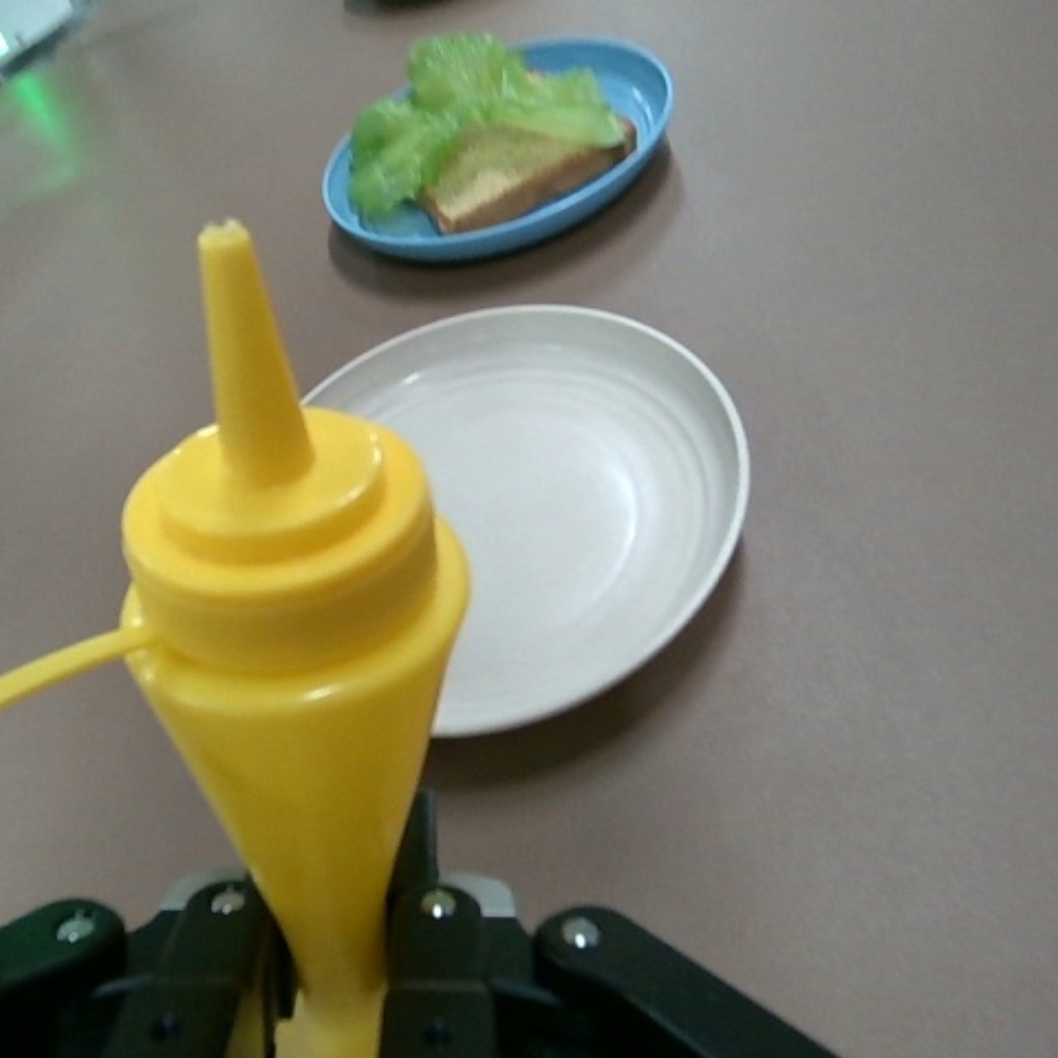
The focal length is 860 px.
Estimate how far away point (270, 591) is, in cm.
8.7
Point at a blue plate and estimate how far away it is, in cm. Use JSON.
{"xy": [638, 87], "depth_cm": 46.5}
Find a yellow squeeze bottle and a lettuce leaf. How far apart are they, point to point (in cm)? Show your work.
Yellow squeeze bottle: at (300, 596), depth ~ 8.8 cm
Lettuce leaf: at (470, 78), depth ~ 47.1 cm
Offset in the image plane ~ 26.3 cm
Depth offset = 47.1 - 8.8 = 38.3 cm
Total distance = sqrt(offset in the image plane**2 + depth offset**2) = sqrt(26.3**2 + 38.3**2) = 46.5 cm
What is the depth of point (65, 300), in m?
0.56
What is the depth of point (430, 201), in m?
0.46
